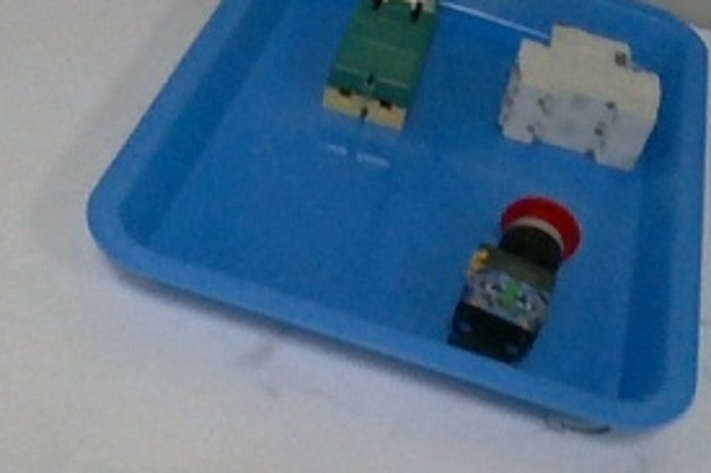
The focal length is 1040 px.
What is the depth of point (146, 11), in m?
0.563
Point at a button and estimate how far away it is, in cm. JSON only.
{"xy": [515, 275], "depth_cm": 43.9}
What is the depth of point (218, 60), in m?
0.500
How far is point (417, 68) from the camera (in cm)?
53.2
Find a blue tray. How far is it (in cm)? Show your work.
Pixel: (272, 208)
Endpoints: (179, 67), (702, 245)
Size in the image = √((702 - 179)² + (245 - 67)²) = 552 px
True size ≈ 25.8 cm
Depth = focal length · true size / size in the image = 1040 · 25.8 / 552 = 48.6 cm
